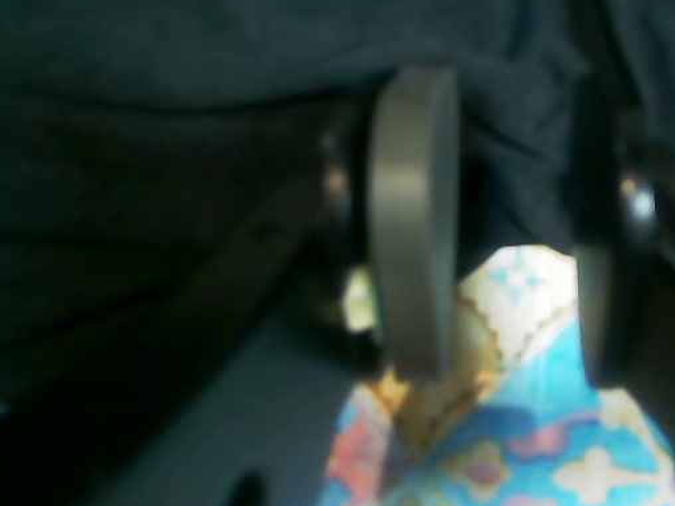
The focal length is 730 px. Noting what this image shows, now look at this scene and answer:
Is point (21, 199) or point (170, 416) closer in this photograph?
point (170, 416)

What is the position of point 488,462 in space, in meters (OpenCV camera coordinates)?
(0.034, 0.046, 0.164)

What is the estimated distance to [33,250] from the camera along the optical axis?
0.157 m

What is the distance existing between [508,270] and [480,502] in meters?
0.051

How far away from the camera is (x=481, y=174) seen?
6.03 inches

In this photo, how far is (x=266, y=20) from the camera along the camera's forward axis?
15.8 centimetres

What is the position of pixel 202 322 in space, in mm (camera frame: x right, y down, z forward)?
(-12, 6, 76)

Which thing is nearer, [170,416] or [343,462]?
[170,416]

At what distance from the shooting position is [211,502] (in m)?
0.071

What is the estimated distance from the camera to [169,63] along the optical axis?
0.507 feet

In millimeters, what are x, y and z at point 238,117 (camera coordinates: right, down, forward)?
(-19, -28, 153)

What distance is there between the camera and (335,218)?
0.303ft

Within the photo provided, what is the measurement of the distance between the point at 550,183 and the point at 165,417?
0.108 metres

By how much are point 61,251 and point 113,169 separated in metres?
0.018

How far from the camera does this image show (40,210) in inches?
6.13

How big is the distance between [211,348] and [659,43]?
0.116 m

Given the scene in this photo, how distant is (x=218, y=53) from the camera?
15.5 cm

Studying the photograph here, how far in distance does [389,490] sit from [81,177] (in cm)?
9.1

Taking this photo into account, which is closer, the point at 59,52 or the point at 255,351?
the point at 255,351

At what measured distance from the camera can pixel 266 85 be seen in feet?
0.501
